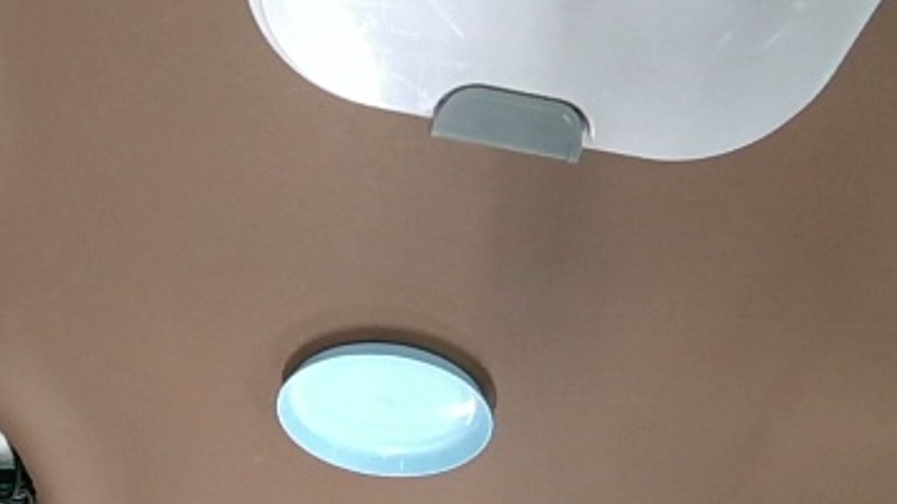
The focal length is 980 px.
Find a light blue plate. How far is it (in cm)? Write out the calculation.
Location: (374, 406)
Opposite edges: (278, 409), (490, 409)
Apparent size = 490 − 278 = 212 px
Actual size ≈ 18.3 cm
Distance from the camera = focal length × actual size / apparent size = 980 × 18.3 / 212 = 84.6 cm
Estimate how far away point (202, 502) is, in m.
1.02
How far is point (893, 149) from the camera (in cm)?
58.9
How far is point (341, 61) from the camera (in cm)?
39.9
